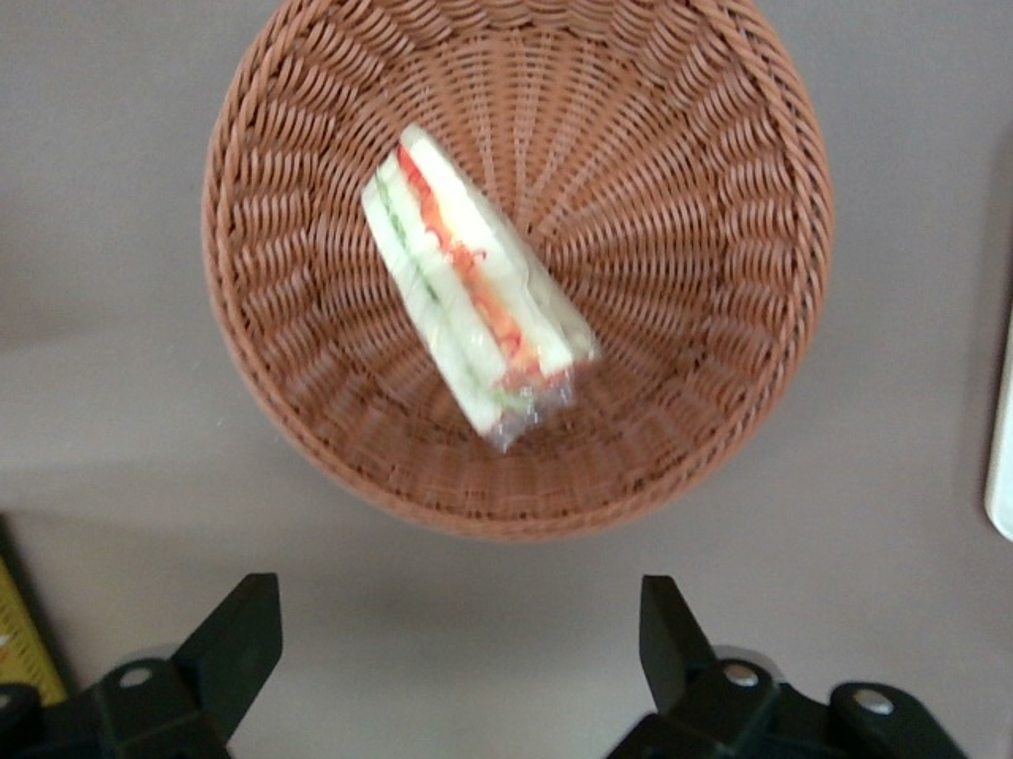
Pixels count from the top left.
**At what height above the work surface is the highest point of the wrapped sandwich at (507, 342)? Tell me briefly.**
It reaches 12.8 centimetres.

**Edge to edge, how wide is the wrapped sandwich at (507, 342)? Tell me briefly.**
roughly 5.6 centimetres

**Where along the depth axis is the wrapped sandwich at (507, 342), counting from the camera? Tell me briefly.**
It's 23.2 centimetres away.

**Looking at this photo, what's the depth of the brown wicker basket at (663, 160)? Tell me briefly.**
Roughly 30.3 centimetres from the viewpoint.

